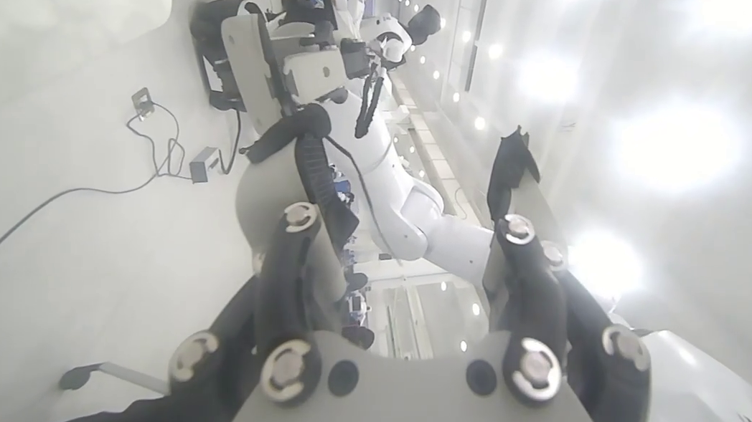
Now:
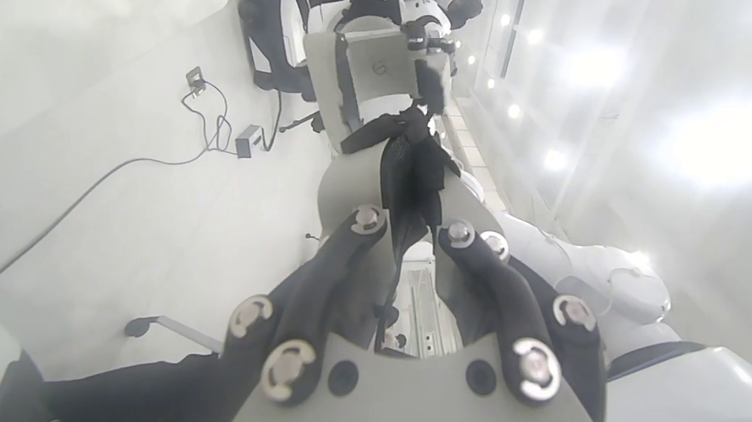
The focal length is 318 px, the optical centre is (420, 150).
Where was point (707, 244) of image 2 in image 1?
[662, 240]
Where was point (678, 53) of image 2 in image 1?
[623, 64]
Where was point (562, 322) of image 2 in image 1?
moved
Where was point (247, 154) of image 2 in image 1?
[203, 178]
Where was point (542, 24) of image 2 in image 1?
[500, 39]
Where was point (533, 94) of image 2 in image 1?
[496, 106]
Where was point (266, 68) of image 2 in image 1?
[219, 87]
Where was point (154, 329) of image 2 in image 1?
[96, 378]
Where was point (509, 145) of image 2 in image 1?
[476, 156]
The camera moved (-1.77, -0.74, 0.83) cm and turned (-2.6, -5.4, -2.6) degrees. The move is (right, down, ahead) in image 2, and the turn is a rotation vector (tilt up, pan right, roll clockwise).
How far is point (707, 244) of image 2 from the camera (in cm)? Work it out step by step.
Match in image 1: (662, 240)
Lens distortion: small
With the camera's turn undone = (662, 240) rotated by (2.6, 5.4, 2.6) degrees = (705, 243)
Disparity in x = 705 - 707 = -2 px, too small to triangulate
Estimated depth ≈ 338.6 cm
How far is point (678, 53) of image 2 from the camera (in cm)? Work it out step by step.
Match in image 1: (623, 64)
Lens distortion: small
With the camera's turn undone = (623, 64) rotated by (2.6, 5.4, 2.6) degrees = (676, 53)
Disparity in x = 676 - 678 = -2 px, too small to triangulate
Estimated depth ≈ 360.7 cm
